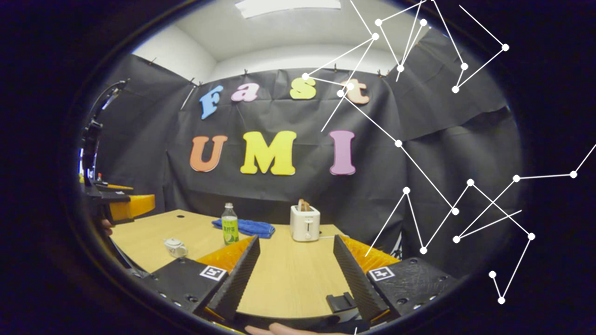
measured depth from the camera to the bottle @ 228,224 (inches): 18.6
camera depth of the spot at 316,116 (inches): 36.8
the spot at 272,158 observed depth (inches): 36.1
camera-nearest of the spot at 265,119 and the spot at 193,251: spot at 193,251
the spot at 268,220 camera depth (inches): 35.2
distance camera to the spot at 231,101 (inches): 40.3
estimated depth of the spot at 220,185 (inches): 35.6
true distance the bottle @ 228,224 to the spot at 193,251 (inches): 8.3
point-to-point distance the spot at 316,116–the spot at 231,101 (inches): 28.9
